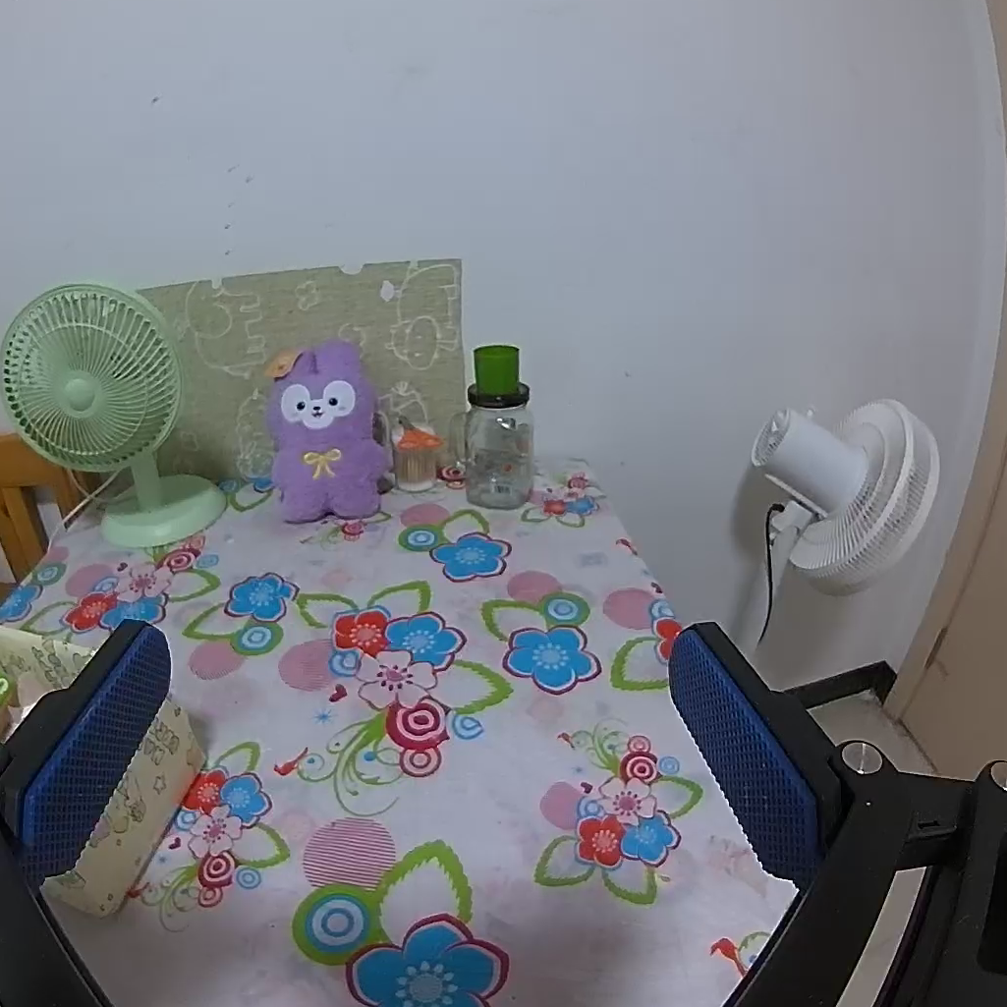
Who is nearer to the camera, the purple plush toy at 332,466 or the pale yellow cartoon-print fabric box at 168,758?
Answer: The pale yellow cartoon-print fabric box sits closer.
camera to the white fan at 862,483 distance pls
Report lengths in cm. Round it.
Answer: Close to 66 centimeters.
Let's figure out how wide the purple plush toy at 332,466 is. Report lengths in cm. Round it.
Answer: My estimate is 13 centimeters.
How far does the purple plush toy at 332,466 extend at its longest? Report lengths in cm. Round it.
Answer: It comes to about 22 centimeters.
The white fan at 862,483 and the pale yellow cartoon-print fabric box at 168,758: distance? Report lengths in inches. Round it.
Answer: roughly 33 inches
